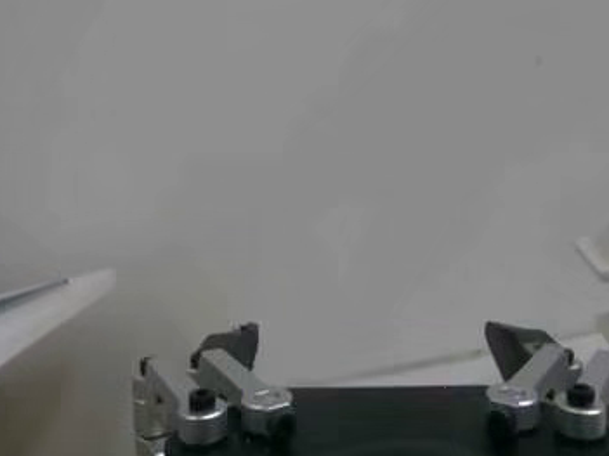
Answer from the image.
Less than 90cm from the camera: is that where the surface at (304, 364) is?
yep
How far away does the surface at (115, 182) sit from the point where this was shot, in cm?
69.9cm
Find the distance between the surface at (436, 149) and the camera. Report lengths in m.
0.638m
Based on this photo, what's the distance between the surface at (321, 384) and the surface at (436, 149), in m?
0.319m
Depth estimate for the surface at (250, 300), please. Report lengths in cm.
70.7cm
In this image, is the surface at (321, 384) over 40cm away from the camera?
yep
